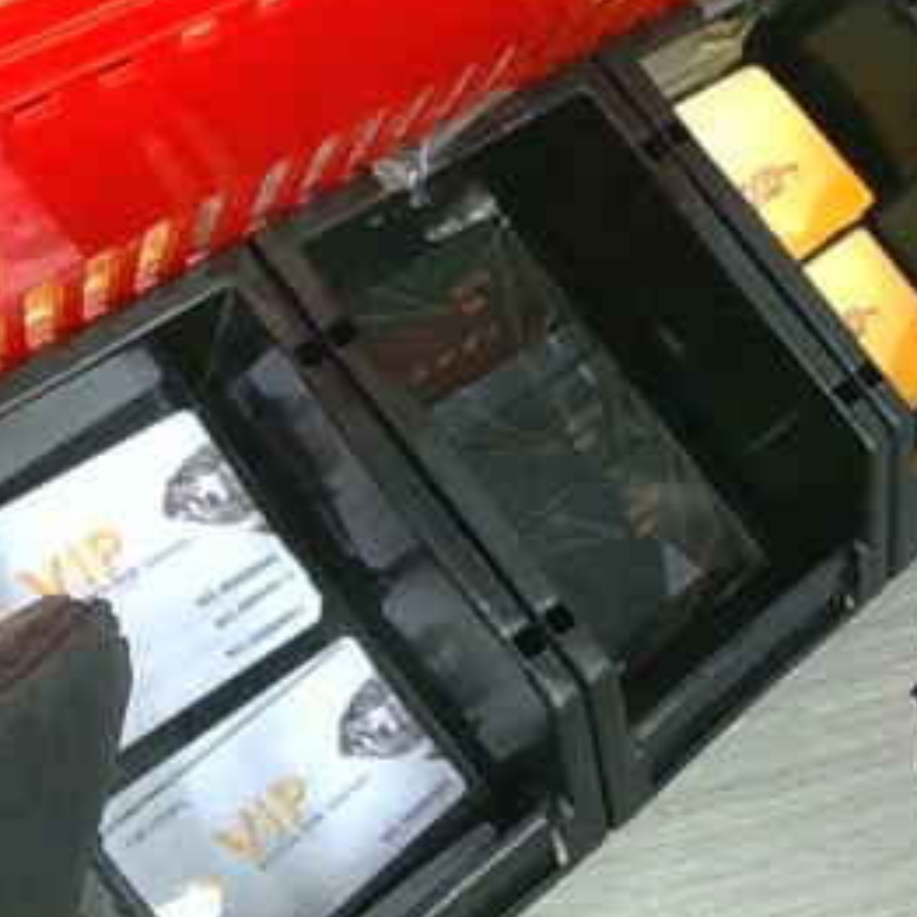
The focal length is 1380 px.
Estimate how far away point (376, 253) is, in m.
0.396
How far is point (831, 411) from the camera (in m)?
0.385
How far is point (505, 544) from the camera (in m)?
0.336
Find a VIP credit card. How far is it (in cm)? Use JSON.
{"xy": [292, 803], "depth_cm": 37.1}
